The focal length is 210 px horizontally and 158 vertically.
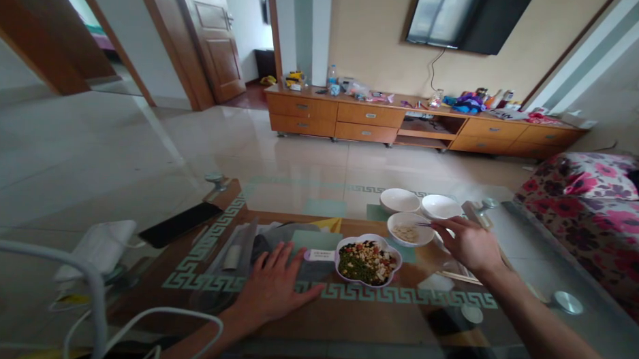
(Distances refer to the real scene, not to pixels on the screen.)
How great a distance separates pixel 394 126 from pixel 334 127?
0.49 metres

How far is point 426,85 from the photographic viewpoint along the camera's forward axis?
1.80 m

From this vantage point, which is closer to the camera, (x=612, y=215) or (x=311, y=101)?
(x=612, y=215)

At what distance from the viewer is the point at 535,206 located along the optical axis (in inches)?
40.24

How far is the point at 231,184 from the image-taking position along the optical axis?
2.859ft

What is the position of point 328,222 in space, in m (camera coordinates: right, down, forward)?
(0.042, 0.247, 0.917)

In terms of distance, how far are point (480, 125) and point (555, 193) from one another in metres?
0.96

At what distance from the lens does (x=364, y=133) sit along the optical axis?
1.73 m

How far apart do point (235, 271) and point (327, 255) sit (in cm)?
48.9

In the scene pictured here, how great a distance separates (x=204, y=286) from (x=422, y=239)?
19.25 inches

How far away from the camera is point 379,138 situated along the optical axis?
1754 mm

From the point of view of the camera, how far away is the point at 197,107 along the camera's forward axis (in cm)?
247.1

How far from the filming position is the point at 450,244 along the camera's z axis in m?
0.35

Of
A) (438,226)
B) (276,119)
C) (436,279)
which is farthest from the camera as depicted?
(276,119)

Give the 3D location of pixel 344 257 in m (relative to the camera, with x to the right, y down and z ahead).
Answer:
(0.056, 0.230, 0.464)

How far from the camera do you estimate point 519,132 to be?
1561mm

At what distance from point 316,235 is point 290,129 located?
153.0 centimetres

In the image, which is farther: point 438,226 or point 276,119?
point 276,119

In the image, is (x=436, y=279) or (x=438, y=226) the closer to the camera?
(x=438, y=226)

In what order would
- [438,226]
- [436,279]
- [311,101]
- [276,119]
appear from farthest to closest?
1. [276,119]
2. [311,101]
3. [436,279]
4. [438,226]

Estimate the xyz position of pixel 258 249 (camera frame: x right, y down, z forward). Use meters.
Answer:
(-0.190, 0.298, 0.727)

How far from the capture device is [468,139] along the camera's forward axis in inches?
64.78

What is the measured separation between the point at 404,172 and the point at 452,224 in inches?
60.88
